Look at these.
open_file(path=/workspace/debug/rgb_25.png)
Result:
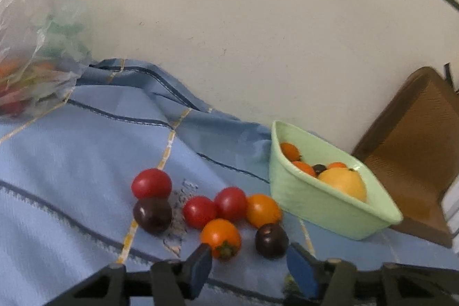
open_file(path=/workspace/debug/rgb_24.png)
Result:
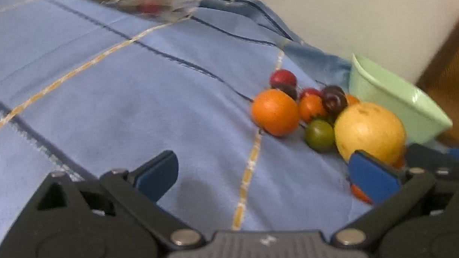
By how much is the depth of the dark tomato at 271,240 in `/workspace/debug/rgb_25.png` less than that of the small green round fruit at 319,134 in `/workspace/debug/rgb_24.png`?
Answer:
4.0 cm
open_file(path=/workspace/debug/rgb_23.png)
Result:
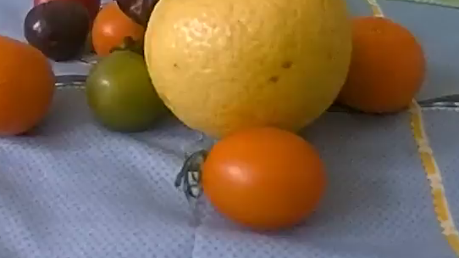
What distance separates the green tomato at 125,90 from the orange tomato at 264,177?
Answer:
6.2 cm
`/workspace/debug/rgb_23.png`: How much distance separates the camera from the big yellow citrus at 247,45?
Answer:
17.3 cm
